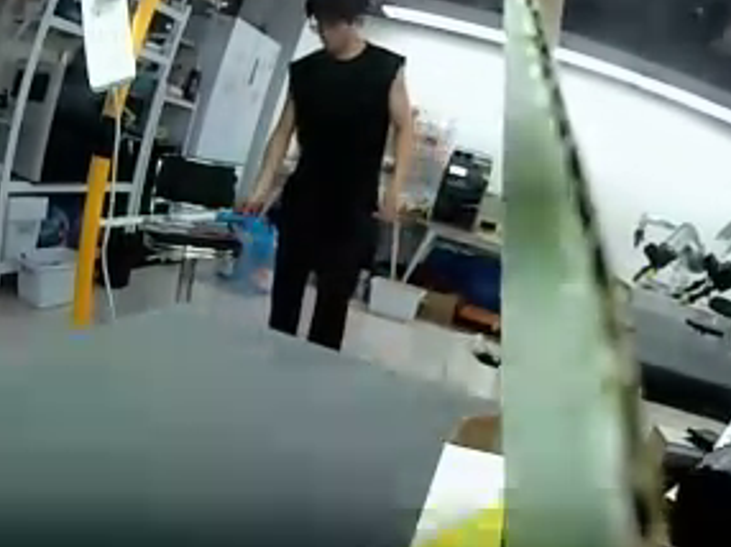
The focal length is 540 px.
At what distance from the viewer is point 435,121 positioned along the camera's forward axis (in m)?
4.75

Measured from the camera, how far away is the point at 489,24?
4.46 metres

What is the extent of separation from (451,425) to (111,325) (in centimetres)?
43.6

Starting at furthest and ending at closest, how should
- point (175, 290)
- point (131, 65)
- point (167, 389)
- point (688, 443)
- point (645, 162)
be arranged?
1. point (645, 162)
2. point (175, 290)
3. point (688, 443)
4. point (131, 65)
5. point (167, 389)

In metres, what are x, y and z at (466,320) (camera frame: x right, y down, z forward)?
(0.779, 0.366, 4.129)

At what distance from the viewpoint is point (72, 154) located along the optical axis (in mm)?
2823

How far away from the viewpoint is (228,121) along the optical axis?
409.4 centimetres

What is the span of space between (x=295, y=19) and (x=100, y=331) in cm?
462.7

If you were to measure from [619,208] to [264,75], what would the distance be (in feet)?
10.86

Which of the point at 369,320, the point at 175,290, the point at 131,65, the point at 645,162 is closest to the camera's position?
the point at 131,65

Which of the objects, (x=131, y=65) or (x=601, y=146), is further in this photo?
(x=601, y=146)

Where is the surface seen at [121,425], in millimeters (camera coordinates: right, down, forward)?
(-218, 121, 421)

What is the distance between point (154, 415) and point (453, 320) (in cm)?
380.3

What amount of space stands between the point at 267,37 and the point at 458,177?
2034 mm

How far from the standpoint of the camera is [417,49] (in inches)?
188.01

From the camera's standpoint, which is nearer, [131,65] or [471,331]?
[131,65]

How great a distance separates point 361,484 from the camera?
1.397ft

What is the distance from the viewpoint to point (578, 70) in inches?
172.46

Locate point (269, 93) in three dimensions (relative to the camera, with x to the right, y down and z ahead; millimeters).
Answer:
(-905, -1553, 4533)

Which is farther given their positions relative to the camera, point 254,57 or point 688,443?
point 254,57

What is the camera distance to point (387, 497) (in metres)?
0.41

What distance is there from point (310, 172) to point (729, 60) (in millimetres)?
4106

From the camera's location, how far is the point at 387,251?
453.2 cm
